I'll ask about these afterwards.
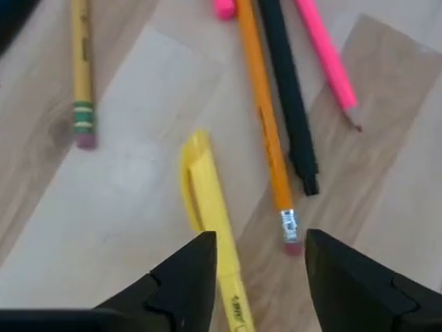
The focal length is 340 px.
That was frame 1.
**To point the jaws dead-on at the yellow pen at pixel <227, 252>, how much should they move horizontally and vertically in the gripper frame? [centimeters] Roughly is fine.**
left: 1 / down: 2

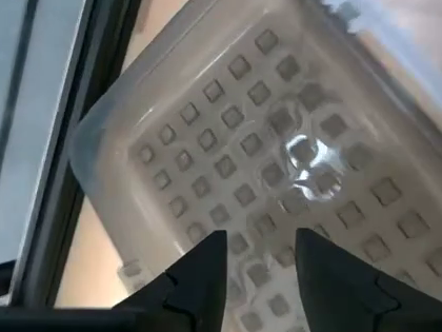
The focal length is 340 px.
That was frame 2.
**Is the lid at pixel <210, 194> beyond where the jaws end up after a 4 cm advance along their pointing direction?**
yep

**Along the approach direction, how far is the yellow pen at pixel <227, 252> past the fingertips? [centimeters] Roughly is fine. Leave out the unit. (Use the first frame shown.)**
3

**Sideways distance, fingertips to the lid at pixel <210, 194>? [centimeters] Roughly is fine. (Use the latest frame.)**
left: 2

